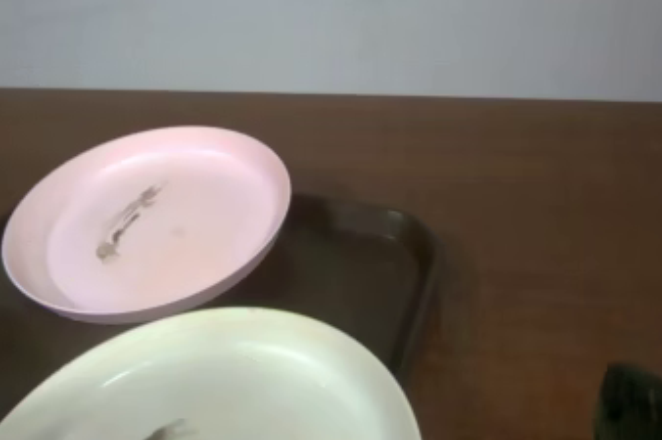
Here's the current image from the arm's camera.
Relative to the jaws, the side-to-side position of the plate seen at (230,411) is 29 mm left.
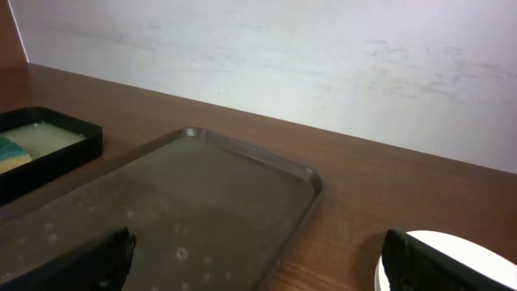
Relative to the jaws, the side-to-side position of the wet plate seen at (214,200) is 61 mm left.
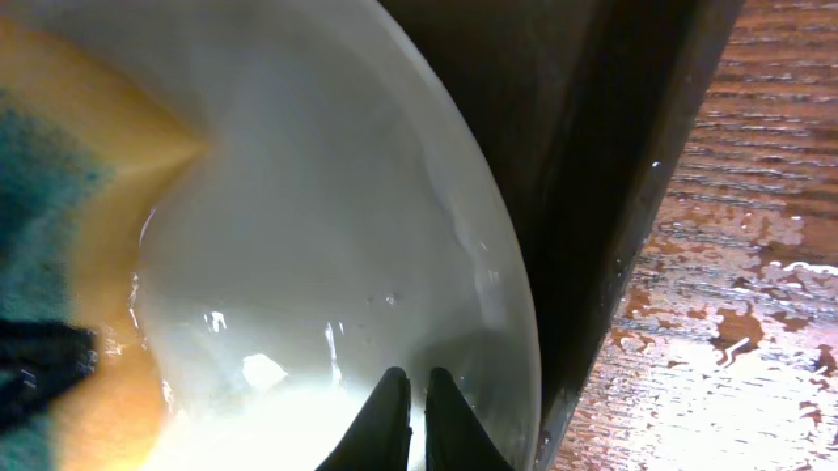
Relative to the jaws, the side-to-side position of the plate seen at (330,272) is 20 mm left.
